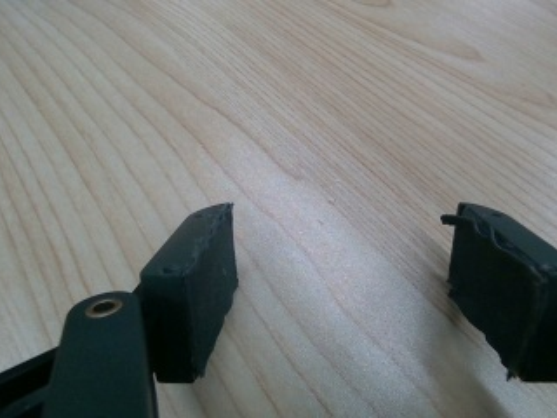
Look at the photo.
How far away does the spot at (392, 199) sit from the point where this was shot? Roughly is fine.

From where the picture was taken, the spot at (392, 199) is about 5 inches away.

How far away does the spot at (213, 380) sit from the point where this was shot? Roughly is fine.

From where the picture was taken, the spot at (213, 380) is about 4 inches away.

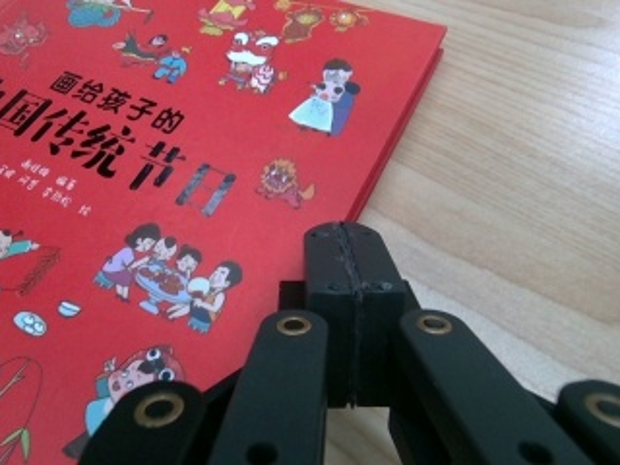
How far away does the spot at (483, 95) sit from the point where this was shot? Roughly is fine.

From where the picture was taken, the spot at (483, 95) is about 6 inches away.

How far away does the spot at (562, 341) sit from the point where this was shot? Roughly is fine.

From where the picture was taken, the spot at (562, 341) is about 4 inches away.

